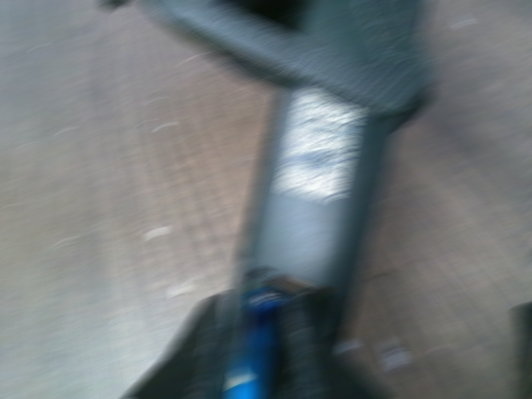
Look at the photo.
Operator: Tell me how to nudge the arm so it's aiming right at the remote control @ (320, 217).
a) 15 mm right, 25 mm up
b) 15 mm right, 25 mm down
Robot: a
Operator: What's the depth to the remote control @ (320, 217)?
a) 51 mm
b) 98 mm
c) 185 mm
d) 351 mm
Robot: b
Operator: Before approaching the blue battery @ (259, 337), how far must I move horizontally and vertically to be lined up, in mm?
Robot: 3 mm left, 3 mm down
